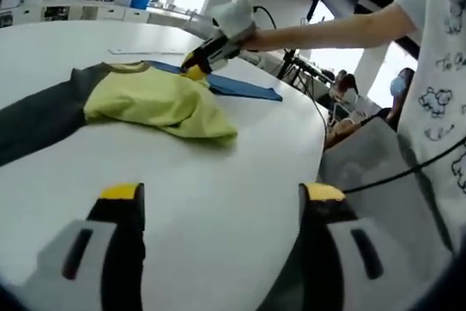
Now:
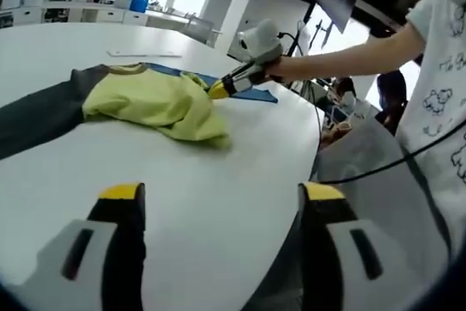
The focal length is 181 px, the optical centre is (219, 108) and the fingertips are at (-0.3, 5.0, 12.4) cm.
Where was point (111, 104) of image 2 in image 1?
[114, 105]
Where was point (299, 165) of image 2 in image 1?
[306, 165]
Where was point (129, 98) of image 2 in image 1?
[132, 98]
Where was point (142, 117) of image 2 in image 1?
[146, 117]
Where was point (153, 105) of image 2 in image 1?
[157, 104]
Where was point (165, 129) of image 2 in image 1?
[171, 128]
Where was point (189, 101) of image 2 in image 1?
[195, 98]
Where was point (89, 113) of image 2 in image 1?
[91, 115]
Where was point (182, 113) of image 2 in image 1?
[189, 111]
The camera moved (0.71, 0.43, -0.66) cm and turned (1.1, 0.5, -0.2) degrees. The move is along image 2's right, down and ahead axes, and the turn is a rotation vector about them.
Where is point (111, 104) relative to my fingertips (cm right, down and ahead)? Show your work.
Match in image 1: (114, 105)
Lens distortion: too large to triangulate
Estimated depth ≈ 23.3 cm
Right of the camera ≈ -15.9 cm
Down from the camera ≈ -0.7 cm
Offset = (right, down, depth) − fingertips = (-15.9, -0.7, 23.3) − (-0.3, 5.0, 12.4) = (-15.6, -5.7, 10.9) cm
Between the fingers? no
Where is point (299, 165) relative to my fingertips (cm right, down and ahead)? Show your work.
Match in image 1: (306, 165)
Lens distortion: too large to triangulate
Estimated depth ≈ 31.7 cm
Right of the camera ≈ 15.7 cm
Down from the camera ≈ 11.0 cm
Offset = (right, down, depth) − fingertips = (15.7, 11.0, 31.7) − (-0.3, 5.0, 12.4) = (16.0, 6.0, 19.3) cm
Between the fingers? no
